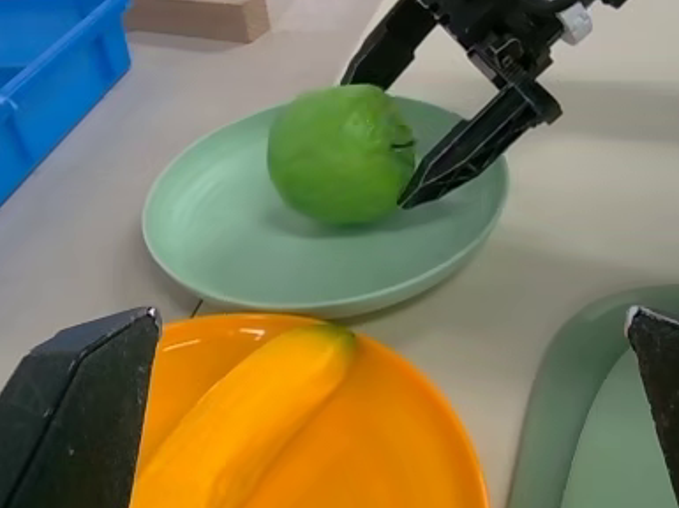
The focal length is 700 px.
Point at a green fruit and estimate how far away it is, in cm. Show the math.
Location: (341, 143)
Endpoints: (268, 160), (414, 150)
Apparent size = sqrt((414 - 268)^2 + (160 - 150)^2) = 146 px
True size: about 7.1 cm
Depth = focal length * true size / apparent size = 700 * 7.1 / 146 = 34.0 cm
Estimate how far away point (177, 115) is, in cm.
52.3
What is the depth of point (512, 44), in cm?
30.1
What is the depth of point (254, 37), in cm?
61.0
